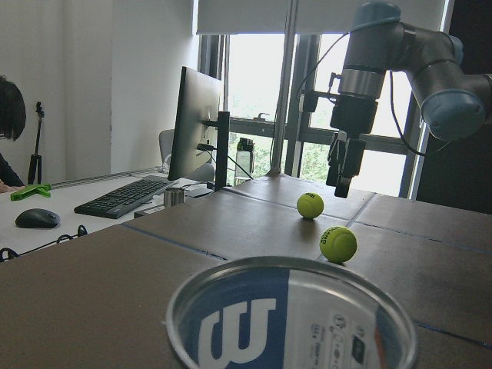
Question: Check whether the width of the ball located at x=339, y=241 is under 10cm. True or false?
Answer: true

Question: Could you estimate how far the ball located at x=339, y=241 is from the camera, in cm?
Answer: 63.8cm

